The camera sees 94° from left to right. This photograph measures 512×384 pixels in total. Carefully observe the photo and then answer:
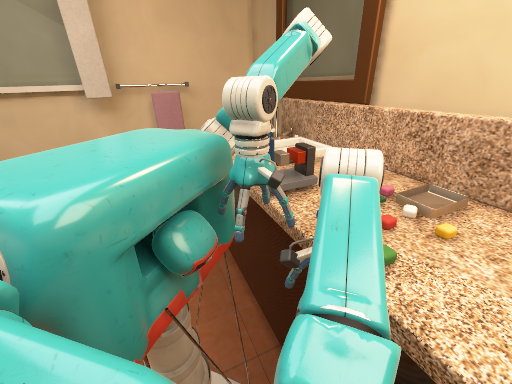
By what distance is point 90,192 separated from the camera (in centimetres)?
25.9

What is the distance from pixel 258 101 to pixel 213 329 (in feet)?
4.672

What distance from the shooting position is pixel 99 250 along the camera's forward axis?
0.260 metres

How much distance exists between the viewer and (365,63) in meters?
1.175

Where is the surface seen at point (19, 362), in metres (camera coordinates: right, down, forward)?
(-0.134, 0.097, 0.135)

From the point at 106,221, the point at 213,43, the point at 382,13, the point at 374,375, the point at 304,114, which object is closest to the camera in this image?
the point at 374,375

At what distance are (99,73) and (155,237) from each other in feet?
6.576

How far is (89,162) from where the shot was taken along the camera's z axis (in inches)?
12.75

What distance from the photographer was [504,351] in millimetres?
373

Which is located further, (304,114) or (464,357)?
(304,114)

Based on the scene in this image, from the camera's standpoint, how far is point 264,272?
126.7 cm

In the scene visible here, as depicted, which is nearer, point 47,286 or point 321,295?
point 321,295

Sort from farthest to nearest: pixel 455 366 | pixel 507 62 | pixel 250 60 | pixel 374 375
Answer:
pixel 250 60, pixel 507 62, pixel 455 366, pixel 374 375

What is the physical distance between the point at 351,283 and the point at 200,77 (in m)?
2.467

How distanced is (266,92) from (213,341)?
1402 millimetres

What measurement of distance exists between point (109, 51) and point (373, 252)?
2464 mm

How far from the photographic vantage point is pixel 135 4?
74.33 inches

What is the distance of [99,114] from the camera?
2.060m

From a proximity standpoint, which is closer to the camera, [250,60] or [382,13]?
[382,13]

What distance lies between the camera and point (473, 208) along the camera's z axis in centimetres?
77.4

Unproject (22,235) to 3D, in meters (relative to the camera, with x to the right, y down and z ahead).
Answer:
(-0.214, 0.040, 0.218)

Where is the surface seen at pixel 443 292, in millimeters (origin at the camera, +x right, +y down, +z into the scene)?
(375, 201, 477)

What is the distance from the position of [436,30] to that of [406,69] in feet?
0.522
